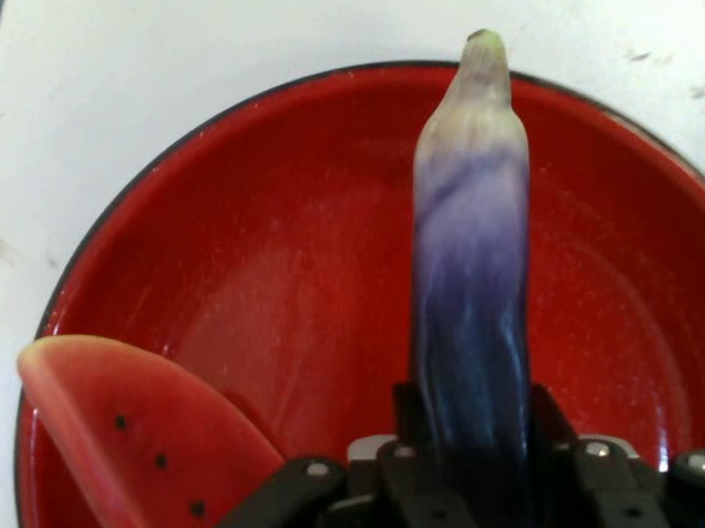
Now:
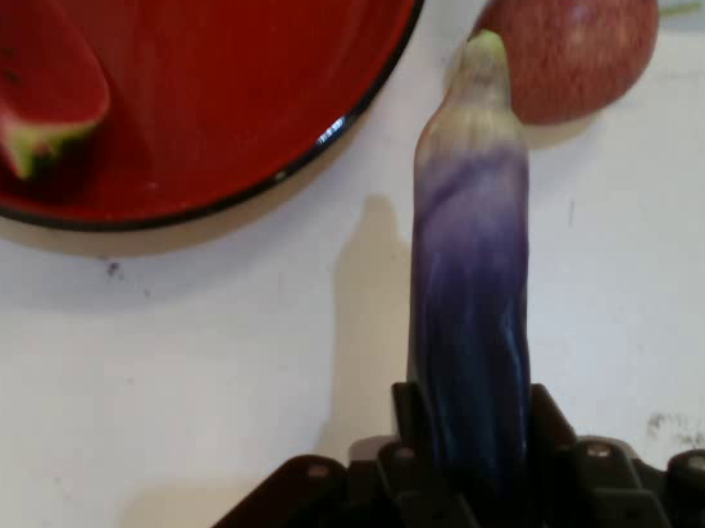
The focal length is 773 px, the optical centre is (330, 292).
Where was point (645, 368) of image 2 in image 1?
out of view
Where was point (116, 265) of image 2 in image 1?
out of view
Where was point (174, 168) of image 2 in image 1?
out of view
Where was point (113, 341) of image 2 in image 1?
out of view
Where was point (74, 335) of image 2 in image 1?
out of view
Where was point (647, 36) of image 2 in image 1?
out of view
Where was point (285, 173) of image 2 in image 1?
out of view
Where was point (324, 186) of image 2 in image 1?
out of view
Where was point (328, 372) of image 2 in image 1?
out of view
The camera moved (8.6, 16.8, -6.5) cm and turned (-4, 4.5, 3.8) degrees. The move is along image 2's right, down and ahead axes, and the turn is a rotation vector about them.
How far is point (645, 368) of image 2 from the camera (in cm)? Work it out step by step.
Match in image 1: out of view, so can't triangulate
Depth by eye ≈ 29.8 cm
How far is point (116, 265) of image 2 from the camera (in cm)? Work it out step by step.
Match in image 1: out of view, so can't triangulate
Depth by eye ≈ 31.8 cm
